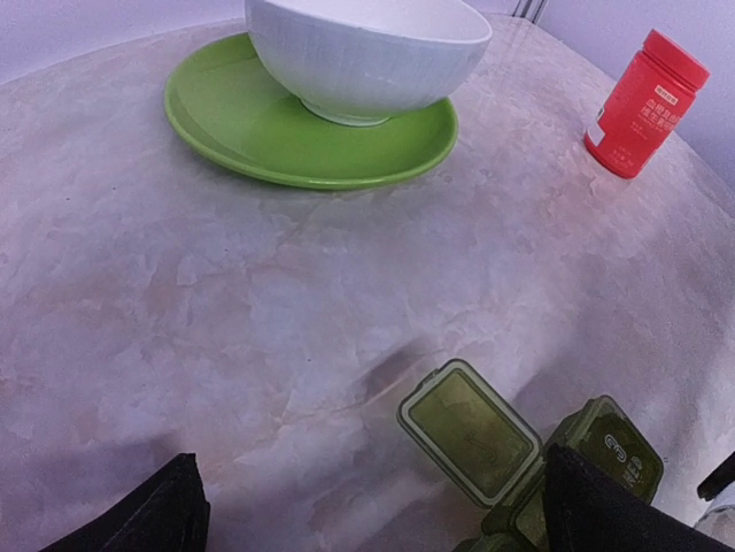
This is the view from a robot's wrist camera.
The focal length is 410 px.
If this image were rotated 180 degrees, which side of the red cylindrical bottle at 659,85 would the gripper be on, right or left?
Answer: Right
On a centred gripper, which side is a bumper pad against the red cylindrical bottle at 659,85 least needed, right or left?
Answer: Left
